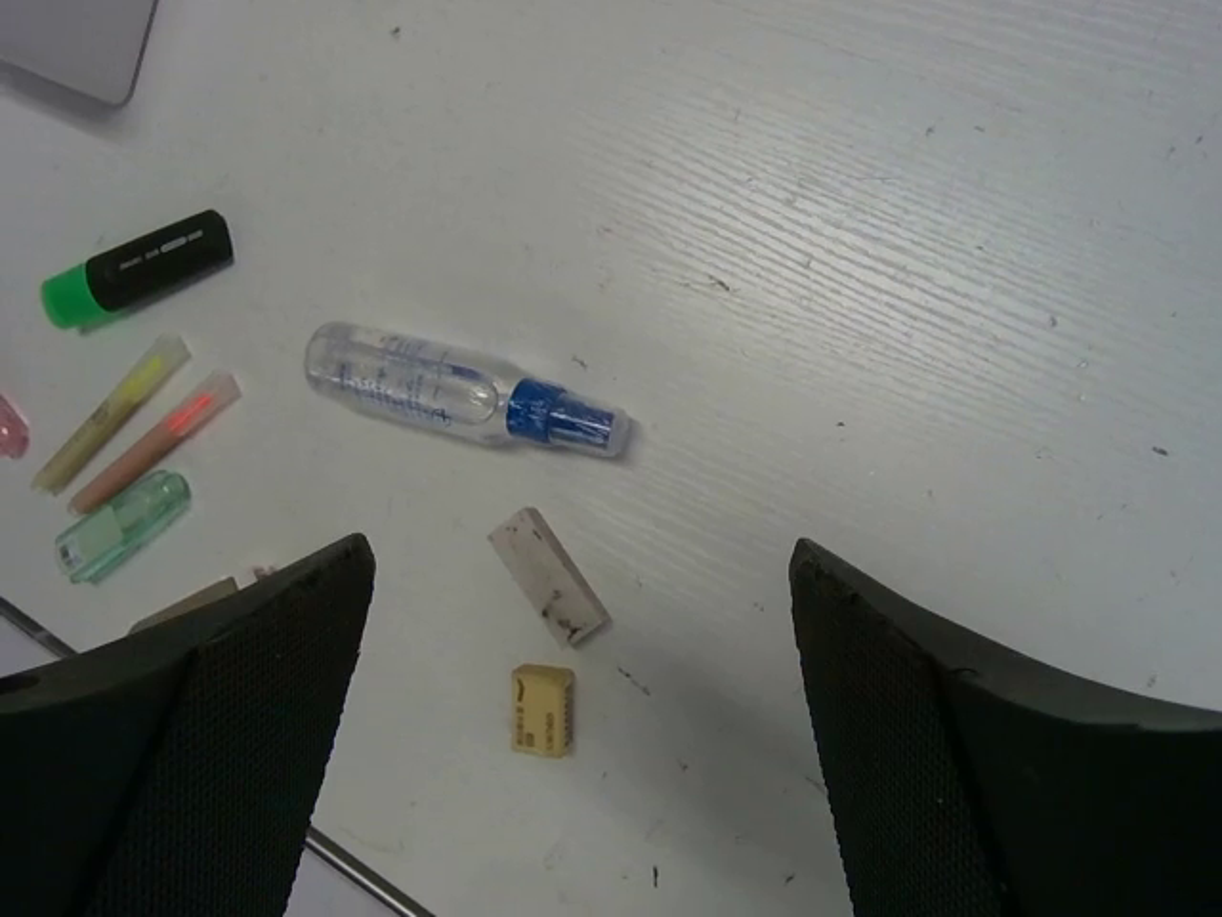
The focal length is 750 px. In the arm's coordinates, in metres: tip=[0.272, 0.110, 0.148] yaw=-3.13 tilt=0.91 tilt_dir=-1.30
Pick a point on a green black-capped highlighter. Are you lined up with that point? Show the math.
Green black-capped highlighter: pixel (167, 258)
Going straight down, the gripper lands at: (711, 507)
Error right in the picture ≈ -0.250 m
Error up in the picture ≈ 0.108 m
Picture right, in the arm's axes = (cos(yaw), sin(yaw)) = (cos(-3.13), sin(-3.13)) = (-1.000, -0.012)
Picture up, in the arm's axes = (-sin(yaw), cos(yaw)) = (0.012, -1.000)
Move = error right × picture right + error up × picture up = -0.250 × (-1.000, -0.012) + 0.108 × (0.012, -1.000) = (0.251, -0.105) m
New position = tip + move = (0.272, 0.110) + (0.251, -0.105) = (0.523, 0.005) m
Distance to move = √(0.251² + (-0.105)²) = 0.272 m
Lined up (within 0.02 m)? 0.272 ≥ 0.02, so no
